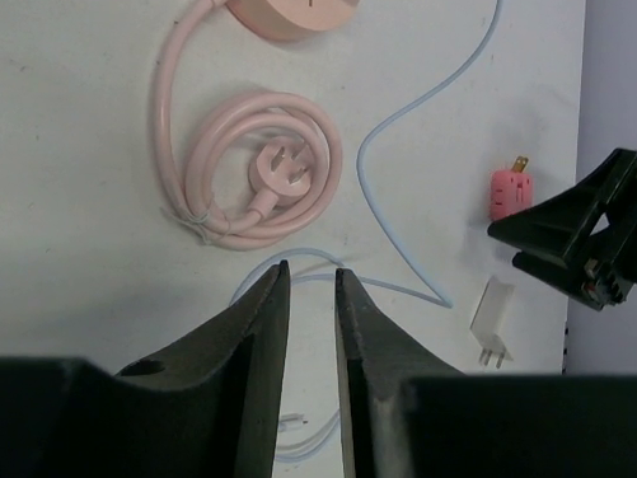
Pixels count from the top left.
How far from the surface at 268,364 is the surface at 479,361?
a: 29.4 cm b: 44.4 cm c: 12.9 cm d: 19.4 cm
b: 44.4 cm

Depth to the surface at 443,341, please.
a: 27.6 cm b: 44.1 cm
b: 44.1 cm

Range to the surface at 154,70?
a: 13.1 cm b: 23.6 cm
b: 23.6 cm

